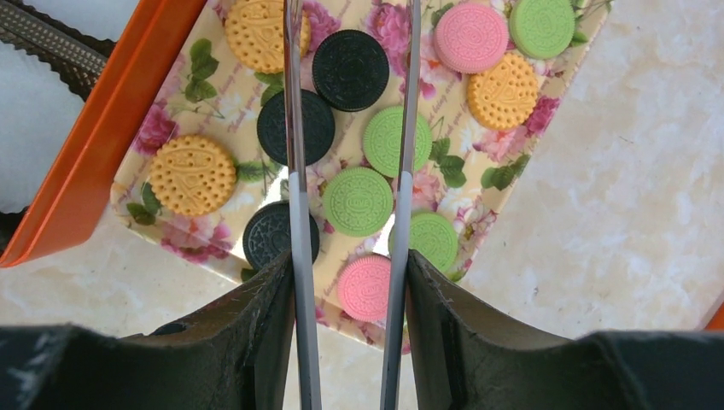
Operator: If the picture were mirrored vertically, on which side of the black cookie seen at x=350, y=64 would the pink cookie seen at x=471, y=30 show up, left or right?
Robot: Right
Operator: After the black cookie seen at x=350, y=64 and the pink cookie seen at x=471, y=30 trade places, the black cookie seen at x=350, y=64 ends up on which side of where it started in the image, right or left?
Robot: Right
